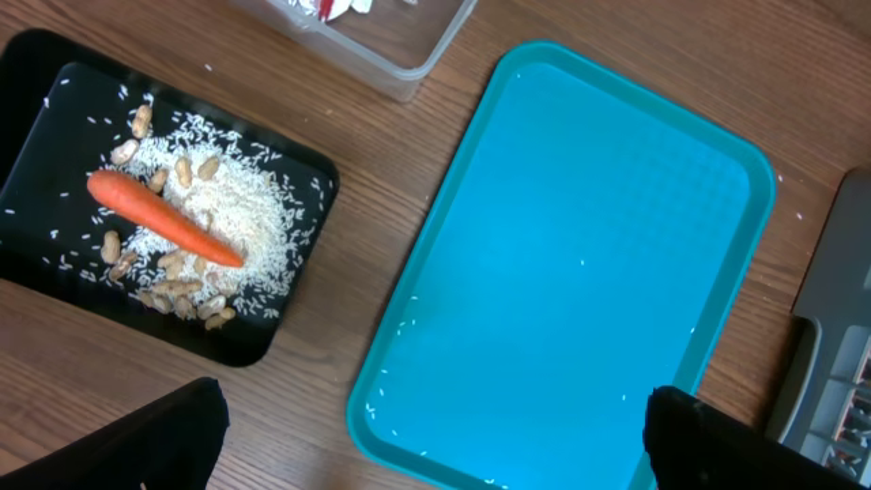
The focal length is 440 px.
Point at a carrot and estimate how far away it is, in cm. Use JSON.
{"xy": [162, 217], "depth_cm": 35.5}
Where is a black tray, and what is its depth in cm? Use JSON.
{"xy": [40, 94], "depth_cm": 36.3}
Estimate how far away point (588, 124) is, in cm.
42.2
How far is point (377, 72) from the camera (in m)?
0.327
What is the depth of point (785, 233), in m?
0.450
